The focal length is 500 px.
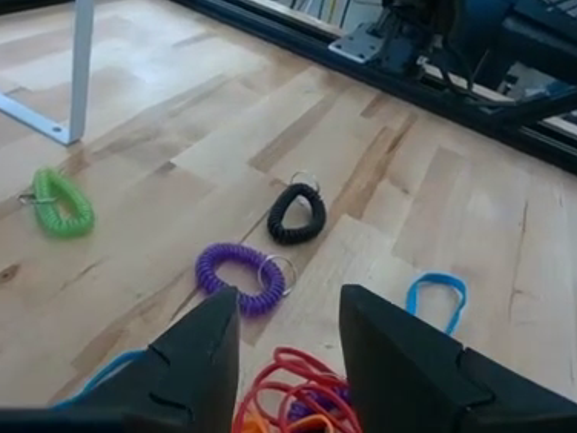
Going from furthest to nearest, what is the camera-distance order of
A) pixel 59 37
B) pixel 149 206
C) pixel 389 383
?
pixel 59 37 > pixel 149 206 > pixel 389 383

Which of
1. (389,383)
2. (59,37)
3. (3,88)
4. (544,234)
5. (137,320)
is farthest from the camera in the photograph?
(59,37)

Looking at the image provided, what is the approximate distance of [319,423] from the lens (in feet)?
0.692

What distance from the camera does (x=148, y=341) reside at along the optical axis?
0.803ft

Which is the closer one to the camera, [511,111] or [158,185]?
[158,185]

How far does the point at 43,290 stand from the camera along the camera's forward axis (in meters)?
0.248

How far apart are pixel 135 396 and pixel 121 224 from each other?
0.260 metres

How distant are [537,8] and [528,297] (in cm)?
67.3

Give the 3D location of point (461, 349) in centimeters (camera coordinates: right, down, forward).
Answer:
(2.6, 2.0, 7.7)

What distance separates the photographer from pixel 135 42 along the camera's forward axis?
0.528 meters

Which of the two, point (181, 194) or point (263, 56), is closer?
point (181, 194)

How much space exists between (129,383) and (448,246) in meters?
0.359

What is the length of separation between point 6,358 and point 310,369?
14.7 cm

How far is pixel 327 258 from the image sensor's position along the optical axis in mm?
337

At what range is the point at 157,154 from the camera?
37.6cm

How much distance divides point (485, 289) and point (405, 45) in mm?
354

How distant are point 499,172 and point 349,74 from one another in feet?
0.705

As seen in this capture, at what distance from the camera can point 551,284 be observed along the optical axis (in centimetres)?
39.1

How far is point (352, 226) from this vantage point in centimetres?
37.5

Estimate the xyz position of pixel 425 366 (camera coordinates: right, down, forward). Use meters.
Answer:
(0.019, 0.021, 0.071)

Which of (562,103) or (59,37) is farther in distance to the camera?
(562,103)

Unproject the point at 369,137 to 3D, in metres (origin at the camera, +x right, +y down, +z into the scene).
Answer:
(0.079, -0.078, 0.502)

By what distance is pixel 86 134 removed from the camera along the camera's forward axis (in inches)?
14.50
